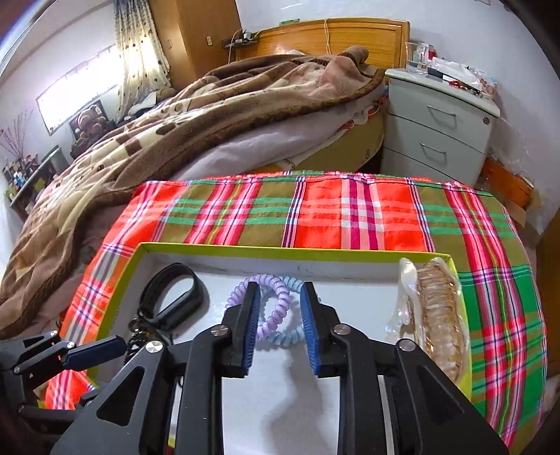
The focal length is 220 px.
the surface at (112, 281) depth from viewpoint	19.7cm.
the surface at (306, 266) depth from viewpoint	15.9cm.
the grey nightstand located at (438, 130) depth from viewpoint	48.8cm.
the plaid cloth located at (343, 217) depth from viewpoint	19.7cm.
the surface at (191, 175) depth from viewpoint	40.1cm.
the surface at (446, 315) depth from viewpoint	8.8cm.
